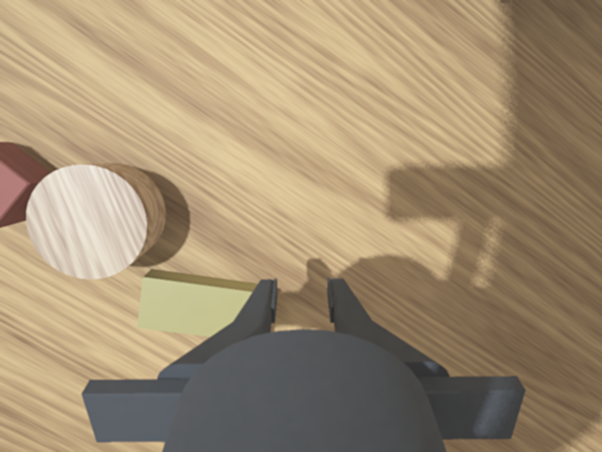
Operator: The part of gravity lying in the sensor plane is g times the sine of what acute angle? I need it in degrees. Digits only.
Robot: 11
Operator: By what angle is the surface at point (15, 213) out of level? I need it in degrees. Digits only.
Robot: 90
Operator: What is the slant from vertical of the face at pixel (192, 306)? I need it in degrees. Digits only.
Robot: 90
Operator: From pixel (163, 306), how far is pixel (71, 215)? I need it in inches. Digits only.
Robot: 2.5
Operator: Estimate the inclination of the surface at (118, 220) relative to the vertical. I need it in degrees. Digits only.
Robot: 90
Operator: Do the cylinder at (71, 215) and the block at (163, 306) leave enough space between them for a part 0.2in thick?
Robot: Yes.
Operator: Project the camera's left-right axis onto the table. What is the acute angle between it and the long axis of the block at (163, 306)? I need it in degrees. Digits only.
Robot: 10
